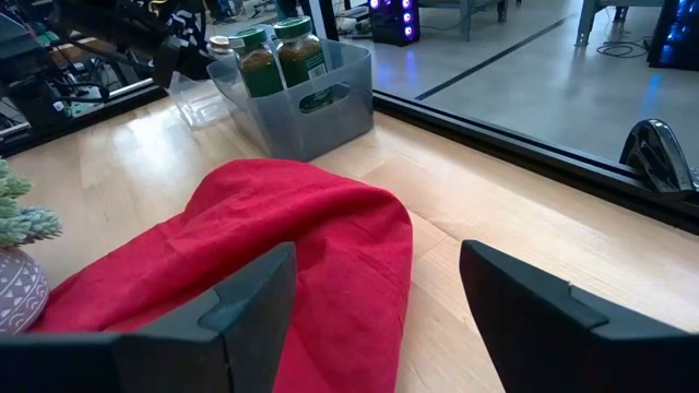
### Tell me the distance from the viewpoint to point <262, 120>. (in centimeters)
33.9

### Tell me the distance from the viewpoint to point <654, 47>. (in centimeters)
219.9

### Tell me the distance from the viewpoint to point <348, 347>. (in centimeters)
17.7

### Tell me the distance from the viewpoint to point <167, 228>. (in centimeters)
32.1

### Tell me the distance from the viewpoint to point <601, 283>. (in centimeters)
20.6

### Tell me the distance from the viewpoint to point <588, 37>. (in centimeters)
271.7

